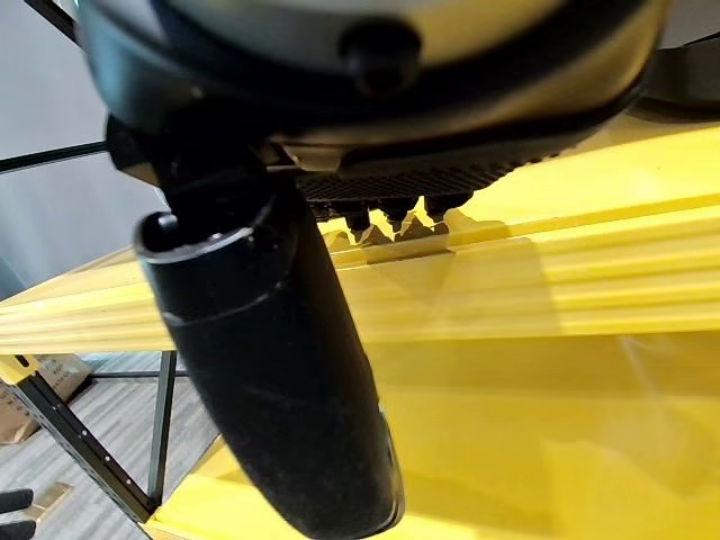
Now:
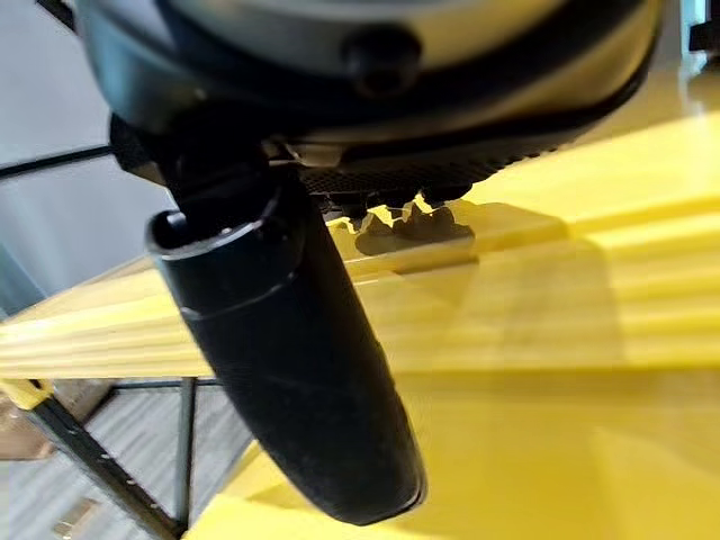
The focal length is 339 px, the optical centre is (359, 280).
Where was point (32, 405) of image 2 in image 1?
[17, 380]
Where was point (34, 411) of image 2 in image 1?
[19, 386]
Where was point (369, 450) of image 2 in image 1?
moved
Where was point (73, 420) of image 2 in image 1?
[56, 397]
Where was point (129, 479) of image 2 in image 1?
[107, 456]
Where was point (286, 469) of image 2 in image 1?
on the gripper
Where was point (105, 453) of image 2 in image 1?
[85, 430]
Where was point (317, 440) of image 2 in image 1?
on the gripper
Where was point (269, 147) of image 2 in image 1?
on the gripper
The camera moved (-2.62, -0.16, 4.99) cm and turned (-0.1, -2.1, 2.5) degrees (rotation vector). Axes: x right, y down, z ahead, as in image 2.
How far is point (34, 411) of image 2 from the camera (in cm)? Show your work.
In image 1: (19, 386)
Lens distortion: small
With the camera's turn undone = (19, 386) rotated by (0.1, 2.1, -2.5) degrees = (48, 396)
Shift in y = 396 − 411 = -15 px
Pixels from centre = 396 − 280 = 116 px
Depth = (focal length × move down − pixels from centre × move ahead) / shift = (339 × (-0.16) − 116 × 4.99) / (-15) = (-54.24 − 578.84) / (-15) = -633.08 / (-15) = 42.2 cm
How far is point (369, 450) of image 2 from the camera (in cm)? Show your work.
In image 1: it moved, so can't triangulate
Depth by eye ≈ 8.3 cm
